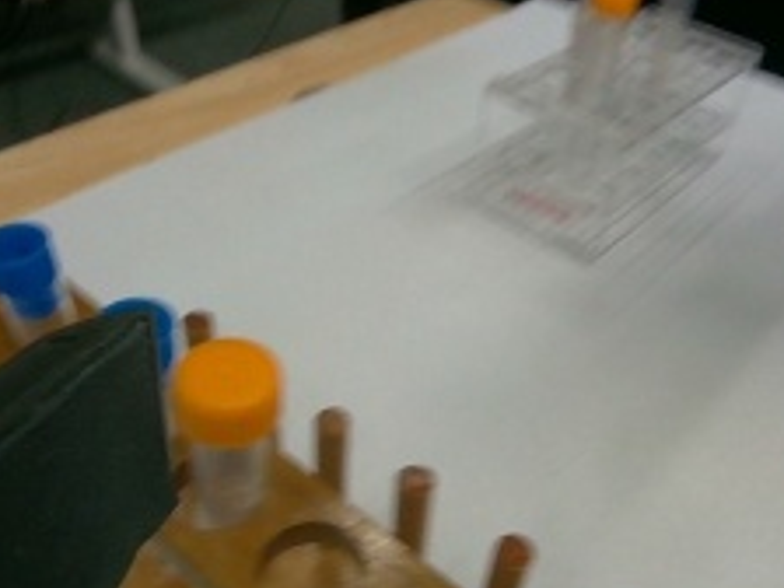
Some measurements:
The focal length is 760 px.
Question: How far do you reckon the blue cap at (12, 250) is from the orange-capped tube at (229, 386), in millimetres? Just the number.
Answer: 75

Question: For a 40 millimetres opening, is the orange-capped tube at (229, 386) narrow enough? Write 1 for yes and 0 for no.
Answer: 1

